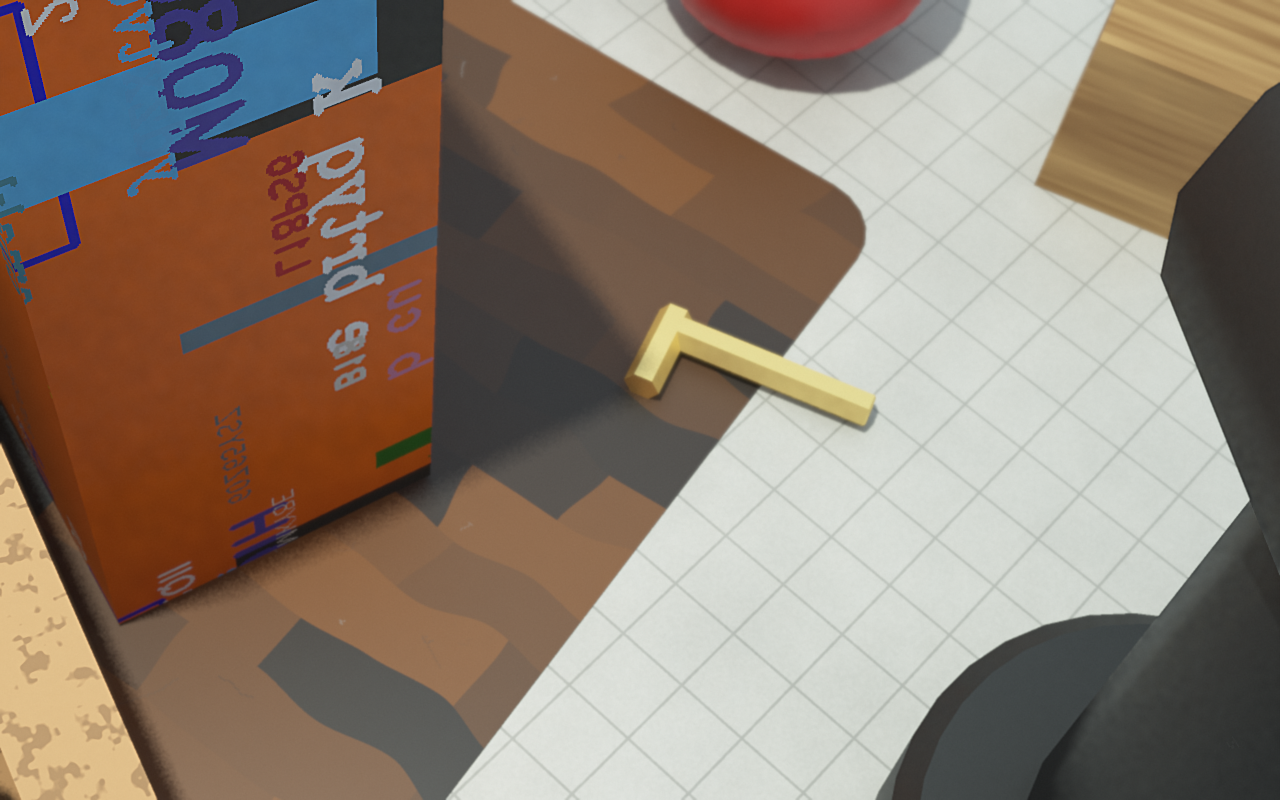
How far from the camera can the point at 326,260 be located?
0.287 meters

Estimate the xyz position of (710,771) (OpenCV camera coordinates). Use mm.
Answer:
(13, 67, 338)

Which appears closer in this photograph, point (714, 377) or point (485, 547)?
point (485, 547)

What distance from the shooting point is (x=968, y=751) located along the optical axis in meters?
0.308

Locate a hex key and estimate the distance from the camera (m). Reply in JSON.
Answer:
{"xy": [740, 362], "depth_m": 0.380}

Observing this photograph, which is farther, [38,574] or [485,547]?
[485,547]

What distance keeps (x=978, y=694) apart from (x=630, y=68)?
179mm

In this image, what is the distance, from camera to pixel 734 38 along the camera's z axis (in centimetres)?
41.3

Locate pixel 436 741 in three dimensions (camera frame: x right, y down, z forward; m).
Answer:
(-0.037, 0.061, 0.335)

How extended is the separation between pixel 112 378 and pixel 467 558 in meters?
0.095

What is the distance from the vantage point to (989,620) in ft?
1.185

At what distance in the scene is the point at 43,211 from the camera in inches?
9.52

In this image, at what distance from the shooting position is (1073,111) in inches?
15.73

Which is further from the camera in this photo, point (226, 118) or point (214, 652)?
point (214, 652)

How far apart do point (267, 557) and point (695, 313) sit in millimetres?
103

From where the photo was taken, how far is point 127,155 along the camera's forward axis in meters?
0.243

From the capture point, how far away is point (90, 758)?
0.204m

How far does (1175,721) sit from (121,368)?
158mm
